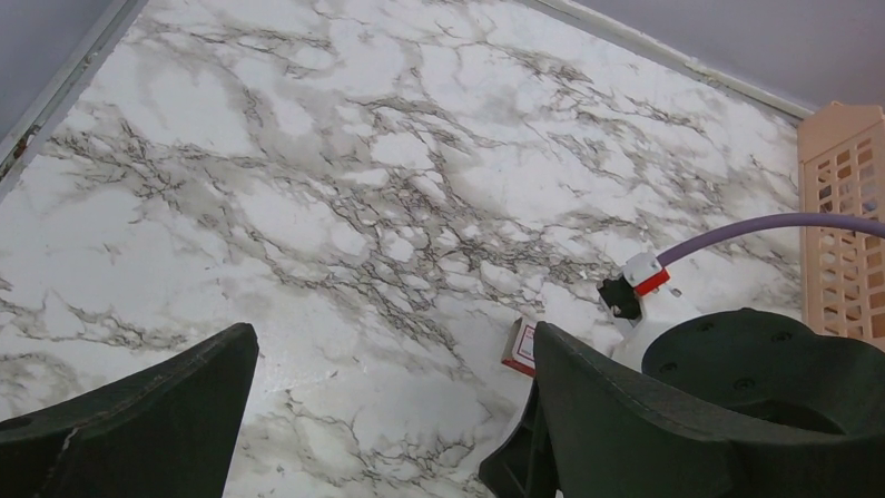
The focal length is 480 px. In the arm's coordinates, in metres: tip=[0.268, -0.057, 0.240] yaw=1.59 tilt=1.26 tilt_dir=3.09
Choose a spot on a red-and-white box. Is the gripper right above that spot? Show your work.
Red-and-white box: pixel (519, 348)
Going straight down, the gripper lands at: (336, 410)
Gap right in the picture ≈ 0.142 m
Gap up in the picture ≈ 0.049 m
Picture right, in the arm's axes = (cos(yaw), sin(yaw)) = (cos(1.59), sin(1.59)) = (-0.019, 1.000)
Picture up, in the arm's axes = (-sin(yaw), cos(yaw)) = (-1.000, -0.019)
Move = gap right × picture right + gap up × picture up = 0.142 × (-0.019, 1.000) + 0.049 × (-1.000, -0.019) = (-0.052, 0.141) m
Goal = tip + move = (0.268, -0.057) + (-0.052, 0.141) = (0.216, 0.084) m
Length of the move = √((-0.052)² + 0.141²) = 0.150 m
Lined up (within 0.02 m)? 0.150 ≥ 0.02, so no
